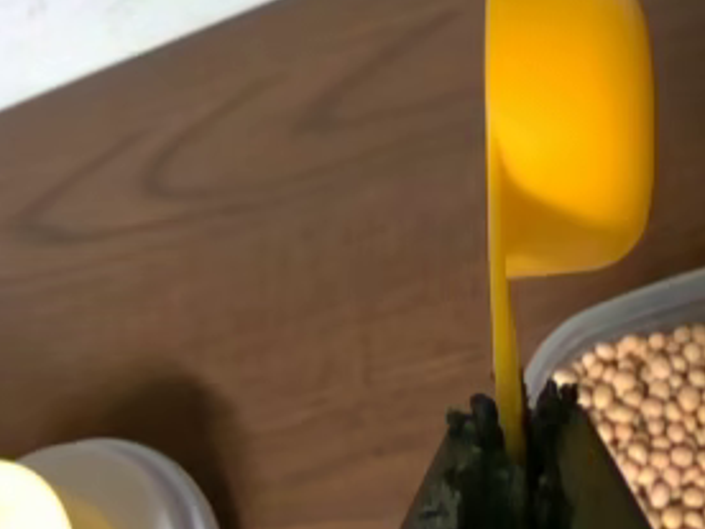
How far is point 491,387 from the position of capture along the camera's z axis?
364 mm

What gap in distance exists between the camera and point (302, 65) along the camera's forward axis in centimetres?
49.6

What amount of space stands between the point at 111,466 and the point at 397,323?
0.137 metres

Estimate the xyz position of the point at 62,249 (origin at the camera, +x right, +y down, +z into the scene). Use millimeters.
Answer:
(-165, -11, 521)

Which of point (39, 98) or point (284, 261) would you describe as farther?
point (39, 98)

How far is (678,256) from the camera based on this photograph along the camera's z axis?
347 mm

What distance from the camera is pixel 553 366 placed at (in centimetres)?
28.1

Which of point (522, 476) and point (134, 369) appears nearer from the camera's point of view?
point (522, 476)

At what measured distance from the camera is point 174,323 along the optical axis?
0.460 metres

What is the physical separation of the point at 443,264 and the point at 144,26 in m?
0.271

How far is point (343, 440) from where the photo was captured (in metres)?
0.388

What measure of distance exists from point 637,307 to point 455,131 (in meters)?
0.180

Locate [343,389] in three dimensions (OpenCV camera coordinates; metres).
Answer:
(-0.002, 0.057, 0.398)

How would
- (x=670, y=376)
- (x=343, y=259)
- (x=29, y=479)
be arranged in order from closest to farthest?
(x=670, y=376), (x=29, y=479), (x=343, y=259)

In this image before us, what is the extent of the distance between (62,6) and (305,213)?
0.211 metres

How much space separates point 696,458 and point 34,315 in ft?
1.248

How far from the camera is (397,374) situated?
38.9 centimetres

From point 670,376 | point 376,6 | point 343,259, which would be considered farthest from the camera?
point 376,6

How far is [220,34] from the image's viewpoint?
21.18 inches

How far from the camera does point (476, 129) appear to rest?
16.65 inches

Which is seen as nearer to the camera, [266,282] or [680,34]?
[680,34]

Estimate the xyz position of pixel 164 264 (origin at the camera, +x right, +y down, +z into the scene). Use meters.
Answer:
(-0.099, -0.001, 0.479)

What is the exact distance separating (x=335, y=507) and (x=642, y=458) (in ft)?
0.509
